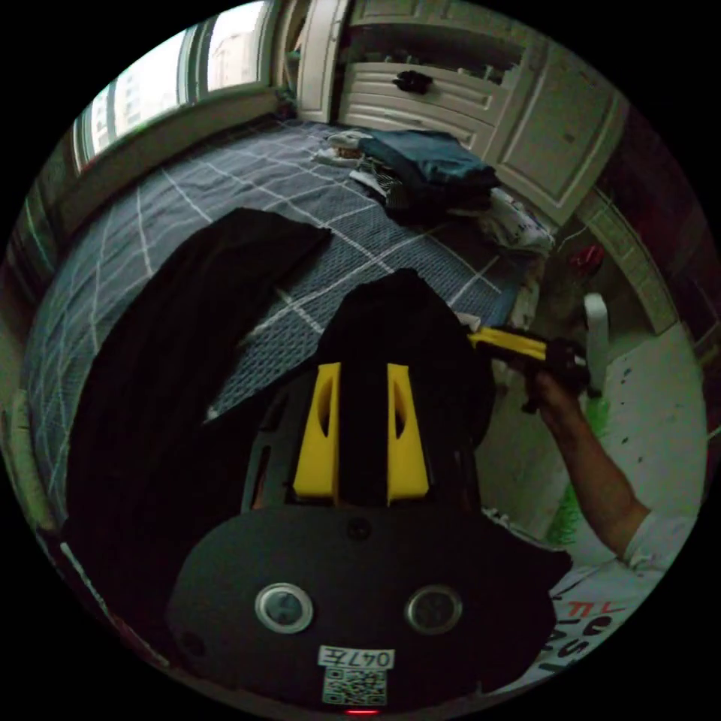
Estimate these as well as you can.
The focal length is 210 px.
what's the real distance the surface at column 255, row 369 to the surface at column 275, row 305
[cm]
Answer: 15.2 centimetres
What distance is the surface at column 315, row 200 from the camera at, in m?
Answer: 0.617 metres
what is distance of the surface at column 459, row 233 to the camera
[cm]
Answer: 66.2 centimetres
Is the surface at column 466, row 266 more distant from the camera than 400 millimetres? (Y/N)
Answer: Y
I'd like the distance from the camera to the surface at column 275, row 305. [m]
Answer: 0.425 metres
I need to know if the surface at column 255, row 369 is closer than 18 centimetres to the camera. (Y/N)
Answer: N
